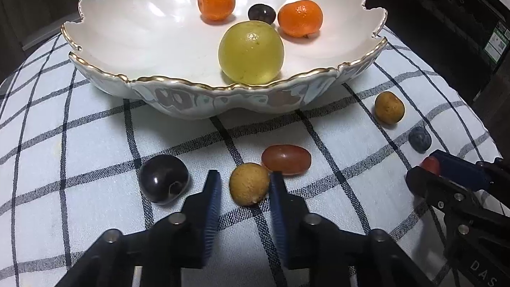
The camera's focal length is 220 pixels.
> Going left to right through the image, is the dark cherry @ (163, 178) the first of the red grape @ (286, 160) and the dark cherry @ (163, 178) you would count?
yes
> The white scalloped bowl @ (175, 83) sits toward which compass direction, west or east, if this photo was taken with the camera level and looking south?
east
